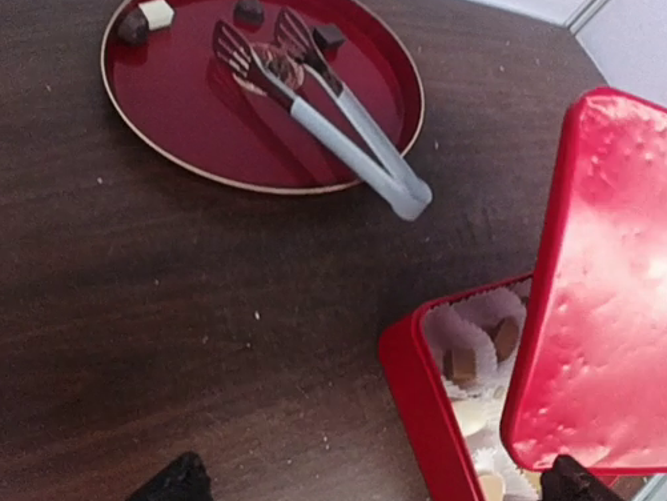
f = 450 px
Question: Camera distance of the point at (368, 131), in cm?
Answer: The distance between the lens and the point at (368, 131) is 35.2 centimetres.

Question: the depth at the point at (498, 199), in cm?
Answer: The point at (498, 199) has a depth from the camera of 43.0 centimetres.

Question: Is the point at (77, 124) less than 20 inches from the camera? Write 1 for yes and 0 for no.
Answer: 1

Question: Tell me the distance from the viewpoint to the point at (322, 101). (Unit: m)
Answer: The point at (322, 101) sits 0.401 metres from the camera.

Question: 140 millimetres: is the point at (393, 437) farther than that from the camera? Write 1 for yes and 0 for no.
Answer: 1

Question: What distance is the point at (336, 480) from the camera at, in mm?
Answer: The camera sees the point at (336, 480) at a depth of 266 millimetres.

